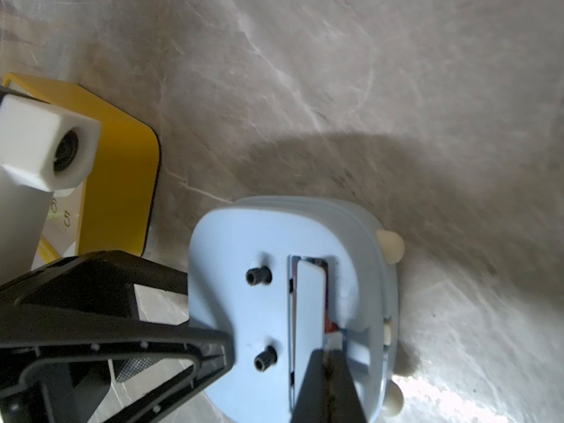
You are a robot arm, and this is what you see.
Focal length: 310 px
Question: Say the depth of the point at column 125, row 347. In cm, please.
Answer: 12.7 centimeters

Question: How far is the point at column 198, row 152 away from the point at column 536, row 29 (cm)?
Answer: 17.7 centimeters

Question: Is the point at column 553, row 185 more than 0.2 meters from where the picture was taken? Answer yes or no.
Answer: No

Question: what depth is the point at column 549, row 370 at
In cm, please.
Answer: 9.9 centimeters

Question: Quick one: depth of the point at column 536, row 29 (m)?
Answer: 0.090 meters

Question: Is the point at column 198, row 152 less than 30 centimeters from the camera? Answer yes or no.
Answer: Yes

